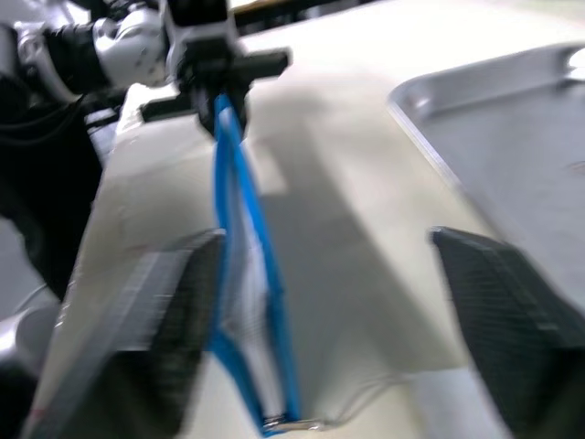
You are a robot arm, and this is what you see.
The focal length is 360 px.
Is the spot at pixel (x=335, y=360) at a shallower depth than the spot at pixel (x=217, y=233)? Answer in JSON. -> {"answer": false}
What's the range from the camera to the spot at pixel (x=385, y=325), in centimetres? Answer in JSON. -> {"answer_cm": 17.9}
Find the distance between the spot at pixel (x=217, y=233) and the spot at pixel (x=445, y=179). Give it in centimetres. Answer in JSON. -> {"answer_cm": 20.3}
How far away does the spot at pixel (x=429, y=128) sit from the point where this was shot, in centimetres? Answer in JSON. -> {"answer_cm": 30.3}
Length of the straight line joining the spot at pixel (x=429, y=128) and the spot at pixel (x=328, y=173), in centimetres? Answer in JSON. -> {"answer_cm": 9.8}
